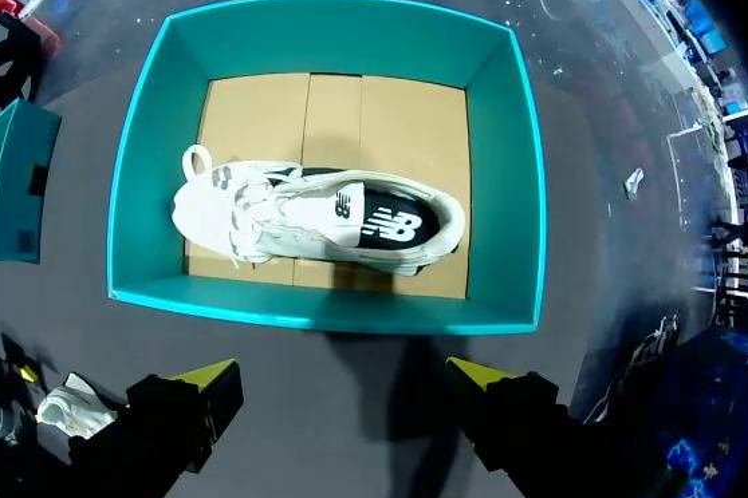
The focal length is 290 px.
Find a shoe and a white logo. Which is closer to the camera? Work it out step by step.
Shoe: pixel (254, 212), depth: about 23.2 cm
White logo: pixel (397, 228), depth: about 27.4 cm
Compare the depths: 23.2 < 27.4
Answer: shoe
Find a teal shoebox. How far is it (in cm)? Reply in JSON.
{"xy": [314, 31], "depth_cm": 23.1}
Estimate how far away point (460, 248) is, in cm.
32.6
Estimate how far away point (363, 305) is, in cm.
24.6
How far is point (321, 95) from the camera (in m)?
0.314
